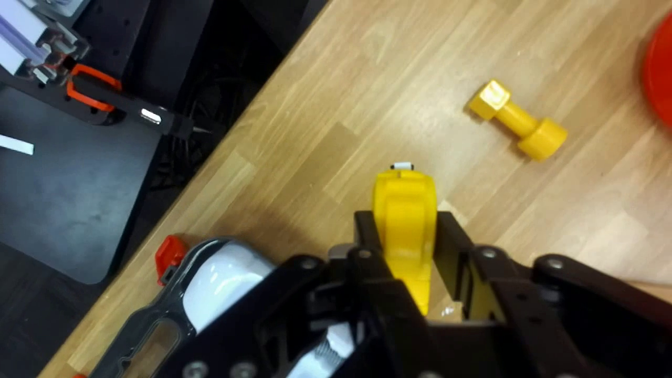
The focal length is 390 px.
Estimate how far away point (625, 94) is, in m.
0.293
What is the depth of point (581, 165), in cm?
30.1
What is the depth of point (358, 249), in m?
0.130
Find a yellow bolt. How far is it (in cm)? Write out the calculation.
Position in the image: (542, 134)
Endpoints: (481, 90), (556, 149)
Span in the image = sqrt((556 - 481)^2 + (149 - 90)^2) = 95 px
True span: about 7.0 cm
Distance from the camera = focal length * true span / span in the image = 390 * 7.0 / 95 = 28.7 cm
